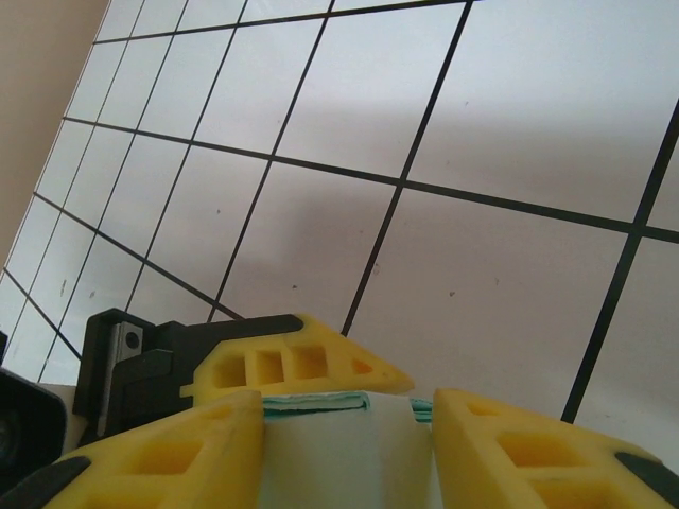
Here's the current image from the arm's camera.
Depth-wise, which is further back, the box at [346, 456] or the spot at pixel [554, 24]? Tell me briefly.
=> The spot at pixel [554, 24] is further away.
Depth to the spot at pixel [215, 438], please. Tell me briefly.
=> 7.0 cm or so.
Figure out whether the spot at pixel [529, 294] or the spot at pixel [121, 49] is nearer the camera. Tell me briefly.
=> That would be the spot at pixel [529, 294].
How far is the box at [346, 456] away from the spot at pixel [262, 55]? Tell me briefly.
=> Roughly 29.4 cm.
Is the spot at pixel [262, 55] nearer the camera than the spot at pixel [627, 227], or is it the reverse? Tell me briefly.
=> Pretty sure it's the spot at pixel [627, 227].
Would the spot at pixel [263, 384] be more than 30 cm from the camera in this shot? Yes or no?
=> No.
